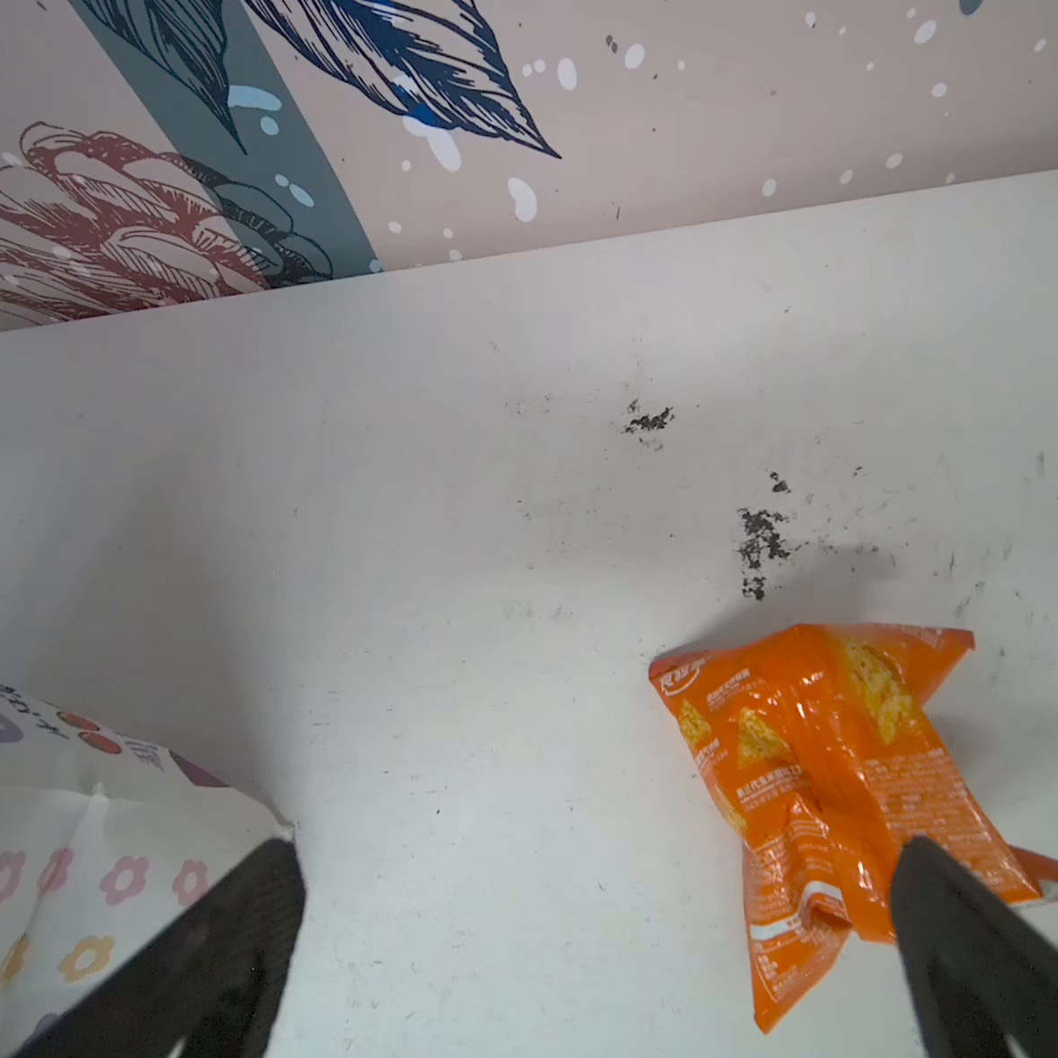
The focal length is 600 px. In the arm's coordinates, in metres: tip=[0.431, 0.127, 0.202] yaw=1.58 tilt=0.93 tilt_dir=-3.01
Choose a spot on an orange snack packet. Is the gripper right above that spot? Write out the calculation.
Orange snack packet: pixel (823, 758)
Where the gripper would land: (661, 847)
Gap right in the picture ≈ 0.064 m
Gap up in the picture ≈ 0.027 m
Picture right, in the arm's axes = (cos(yaw), sin(yaw)) = (cos(1.58), sin(1.58)) = (-0.009, 1.000)
Picture up, in the arm's axes = (-sin(yaw), cos(yaw)) = (-1.000, -0.009)
Move = gap right × picture right + gap up × picture up = 0.064 × (-0.009, 1.000) + 0.027 × (-1.000, -0.009) = (-0.028, 0.064) m
New position = tip + move = (0.431, 0.127) + (-0.028, 0.064) = (0.403, 0.191) m
Length of the move = √((-0.028)² + 0.064²) = 0.070 m
Lined up (within 0.02 m)? 0.070 ≥ 0.02, so no
